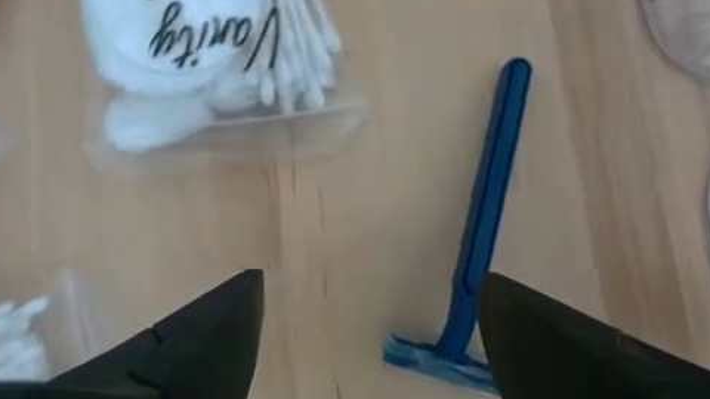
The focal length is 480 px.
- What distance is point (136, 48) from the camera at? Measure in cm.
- That's 15.1 centimeters.
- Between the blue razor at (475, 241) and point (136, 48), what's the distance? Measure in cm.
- Looks like 12.7 centimeters.
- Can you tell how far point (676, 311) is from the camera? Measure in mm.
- Estimated at 172 millimeters.
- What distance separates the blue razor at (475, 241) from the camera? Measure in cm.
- Somewhere near 16.1 centimeters.
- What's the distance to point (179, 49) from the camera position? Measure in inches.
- Maybe 5.9 inches.
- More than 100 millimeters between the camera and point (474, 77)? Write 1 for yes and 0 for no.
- 1
